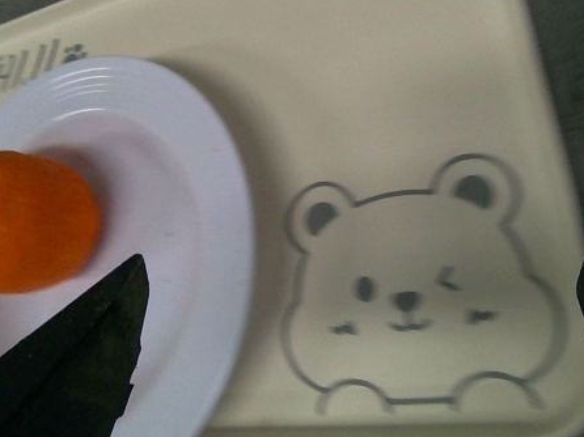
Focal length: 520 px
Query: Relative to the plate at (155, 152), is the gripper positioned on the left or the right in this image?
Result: right
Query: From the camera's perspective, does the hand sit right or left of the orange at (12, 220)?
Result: right
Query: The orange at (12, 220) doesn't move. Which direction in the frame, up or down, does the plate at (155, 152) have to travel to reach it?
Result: down
